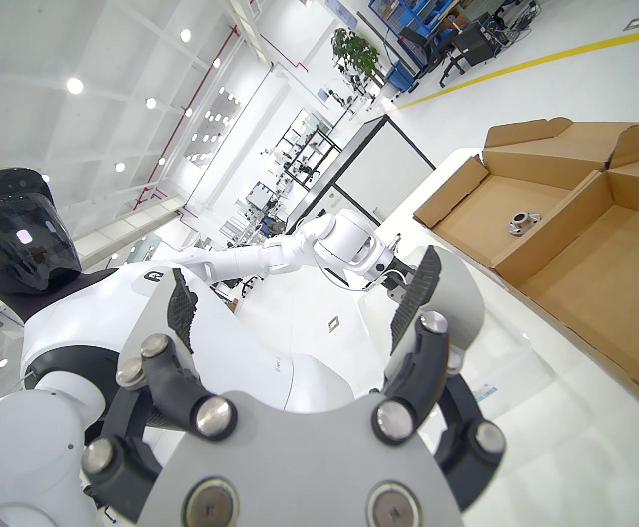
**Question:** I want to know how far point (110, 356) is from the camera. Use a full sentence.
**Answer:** The distance between the lens and point (110, 356) is 32.8 cm.

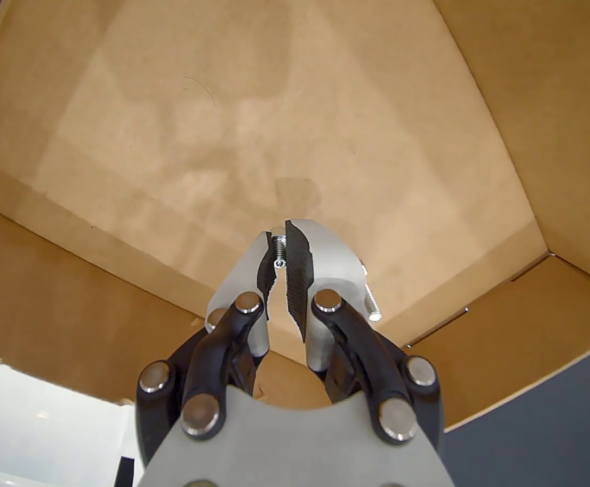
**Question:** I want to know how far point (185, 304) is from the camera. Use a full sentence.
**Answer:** The distance between the lens and point (185, 304) is 16.8 cm.

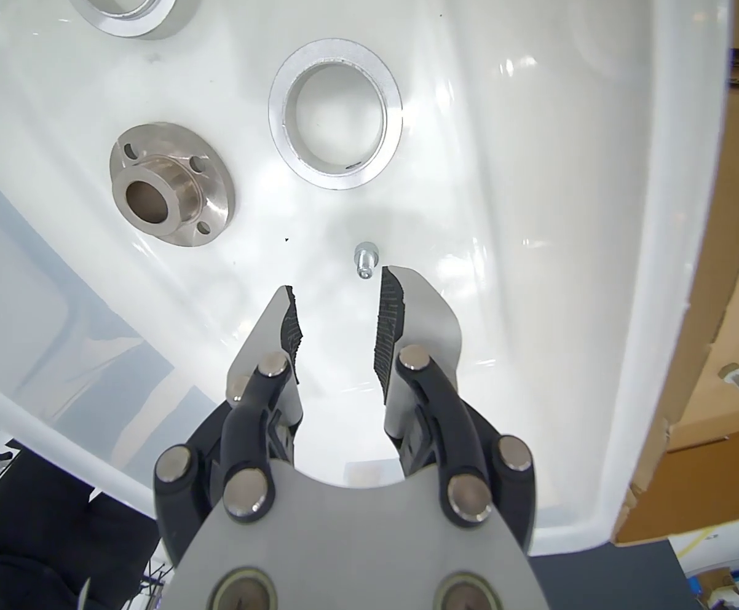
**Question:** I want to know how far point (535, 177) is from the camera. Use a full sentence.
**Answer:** The distance between the lens and point (535, 177) is 12.6 cm.

